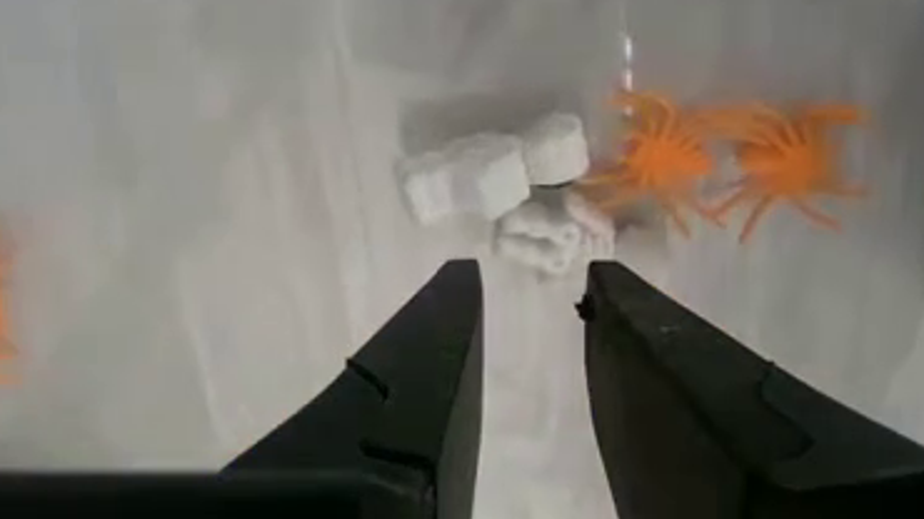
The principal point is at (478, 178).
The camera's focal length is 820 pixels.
1. What is the position of the orange spider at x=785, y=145 relative to the gripper's fingertip point, as x, y, z in mm with camera axes x right, y down, z forward?
(51, -23, 50)
2. where's the white bony trinket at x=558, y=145 relative to the fingertips? xyz in mm, axes x right, y down, z forward
(5, -23, 37)
